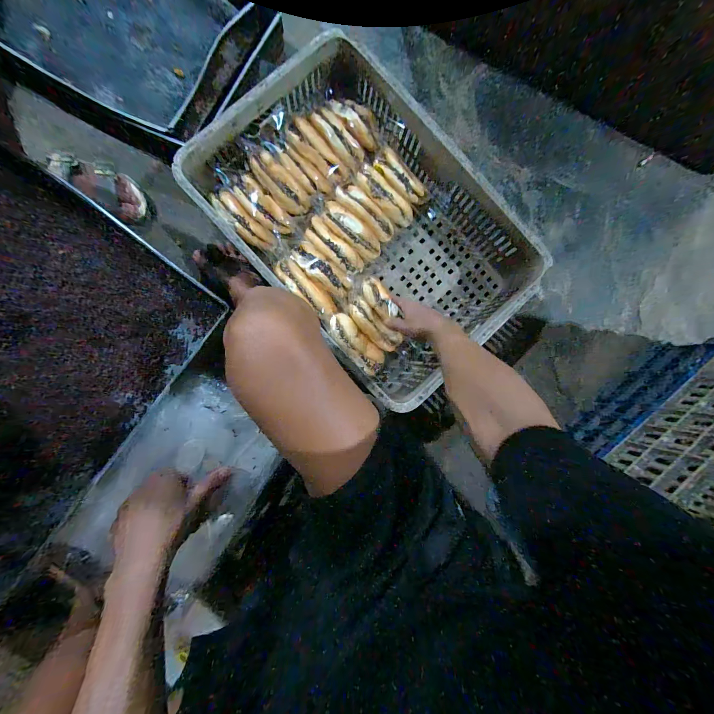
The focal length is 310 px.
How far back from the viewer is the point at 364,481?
499 mm

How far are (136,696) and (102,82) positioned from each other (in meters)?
0.994

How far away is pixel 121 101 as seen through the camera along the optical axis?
25.31 inches

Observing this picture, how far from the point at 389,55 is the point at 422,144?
0.162 meters

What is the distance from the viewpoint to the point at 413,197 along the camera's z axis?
2.179 ft

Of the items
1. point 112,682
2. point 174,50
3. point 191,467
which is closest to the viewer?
point 112,682

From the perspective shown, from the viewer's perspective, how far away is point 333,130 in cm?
62.7

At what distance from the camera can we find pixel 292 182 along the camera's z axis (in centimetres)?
61.3

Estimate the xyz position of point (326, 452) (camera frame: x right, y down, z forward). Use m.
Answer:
(-0.028, 0.090, 0.291)

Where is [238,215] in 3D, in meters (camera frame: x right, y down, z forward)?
(-0.232, -0.276, 0.603)

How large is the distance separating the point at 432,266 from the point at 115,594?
71.7 cm

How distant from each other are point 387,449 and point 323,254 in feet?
1.305

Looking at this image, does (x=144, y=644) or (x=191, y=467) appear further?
(x=191, y=467)

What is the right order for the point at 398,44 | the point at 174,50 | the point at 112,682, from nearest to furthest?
the point at 112,682 < the point at 398,44 < the point at 174,50

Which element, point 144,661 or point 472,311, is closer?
point 144,661

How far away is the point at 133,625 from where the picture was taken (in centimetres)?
25.6

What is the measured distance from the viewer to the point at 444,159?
2.148 ft

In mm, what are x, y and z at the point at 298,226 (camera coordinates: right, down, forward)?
(-122, -271, 642)

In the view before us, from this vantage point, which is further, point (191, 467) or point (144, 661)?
point (191, 467)

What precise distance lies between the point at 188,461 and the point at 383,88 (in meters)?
0.752

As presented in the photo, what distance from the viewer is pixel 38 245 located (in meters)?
0.382

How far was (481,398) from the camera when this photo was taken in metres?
0.439

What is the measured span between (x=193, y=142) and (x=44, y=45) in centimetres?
41.2
